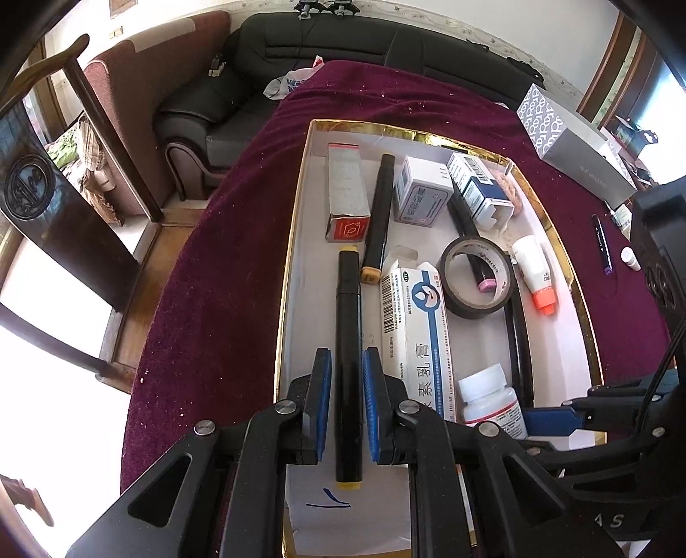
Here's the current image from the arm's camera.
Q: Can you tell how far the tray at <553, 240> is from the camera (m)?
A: 0.183 metres.
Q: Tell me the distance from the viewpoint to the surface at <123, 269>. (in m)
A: 0.367 metres.
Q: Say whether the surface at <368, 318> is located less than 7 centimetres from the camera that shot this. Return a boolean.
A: False
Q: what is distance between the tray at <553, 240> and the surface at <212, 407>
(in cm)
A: 29.5 centimetres.
